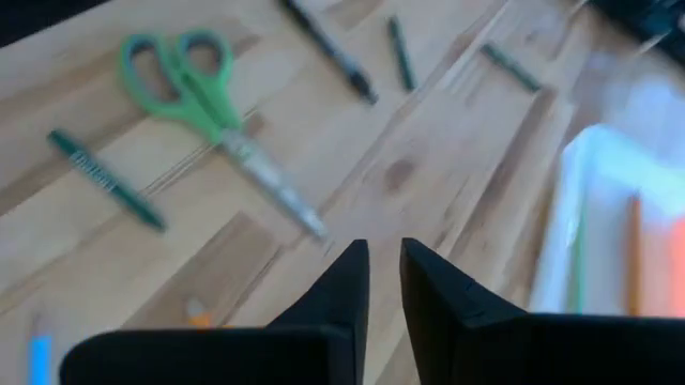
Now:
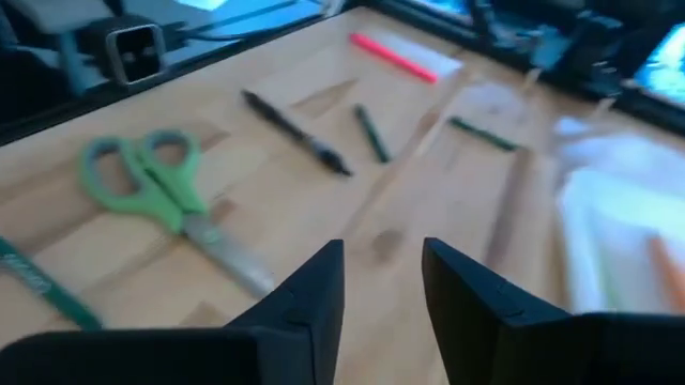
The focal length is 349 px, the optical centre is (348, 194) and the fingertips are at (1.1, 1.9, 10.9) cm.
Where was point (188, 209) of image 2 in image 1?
[225, 124]
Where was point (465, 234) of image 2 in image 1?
[470, 173]
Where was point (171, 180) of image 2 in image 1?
[207, 91]
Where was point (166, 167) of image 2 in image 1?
[201, 76]
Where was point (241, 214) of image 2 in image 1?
[272, 131]
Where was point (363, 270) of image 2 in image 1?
[375, 195]
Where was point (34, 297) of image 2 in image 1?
[101, 193]
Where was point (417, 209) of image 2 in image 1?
[432, 143]
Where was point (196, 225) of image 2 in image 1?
[232, 140]
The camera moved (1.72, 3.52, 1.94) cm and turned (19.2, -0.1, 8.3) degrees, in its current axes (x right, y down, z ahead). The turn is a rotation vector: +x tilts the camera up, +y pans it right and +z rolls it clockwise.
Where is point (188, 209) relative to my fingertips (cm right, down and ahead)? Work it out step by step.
In image 1: (225, 124)
Lens distortion: small
Without the rotation = (225, 124) rotated by (-19.2, 0.1, -8.3) degrees = (226, 260)
Shift in y = 260 − 209 = 51 px
Pixels from centre = 260 − 194 = 66 px
Depth = (focal length × move down − pixels from centre × move ahead) ÷ shift = (349 × 3.52 − 66 × 1.94) ÷ 51 = (1228.48 − 128.04) ÷ 51 = 1100.44 ÷ 51 = 21.6 cm
Right of the camera = (x − centre x) × depth ÷ focal length = (188 − 348) × 21.6 ÷ 349 = -9.9 cm
Down from the camera = (y − centre y) × depth ÷ focal length = (209 − 194) × 21.6 ÷ 349 = 0.9 cm
Offset = (right, down, depth) − fingertips = (-9.9, 0.9, 21.6) − (1.1, 1.9, 10.9) = (-11.0, -1.0, 10.7) cm
Would closing now pinch that exact spot? no
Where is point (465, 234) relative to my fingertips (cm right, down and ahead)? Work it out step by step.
In image 1: (470, 173)
Lens distortion: small
Without the rotation = (470, 173) rotated by (-19.2, 0.1, -8.3) degrees = (478, 274)
Shift in y = 274 − 234 = 40 px
Pixels from centre = 274 − 194 = 80 px
Depth = (focal length × move down − pixels from centre × move ahead) ÷ shift = (349 × 3.52 − 80 × 1.94) ÷ 40 = (1228.48 − 155.2) ÷ 40 = 1073.28 ÷ 40 = 26.8 cm
Right of the camera = (x − centre x) × depth ÷ focal length = (465 − 348) × 26.8 ÷ 349 = 9.0 cm
Down from the camera = (y − centre y) × depth ÷ focal length = (234 − 194) × 26.8 ÷ 349 = 3.1 cm
Offset = (right, down, depth) − fingertips = (9.0, 3.1, 26.8) − (1.1, 1.9, 10.9) = (7.9, 1.2, 15.9) cm
Would closing now pinch that exact spot? no
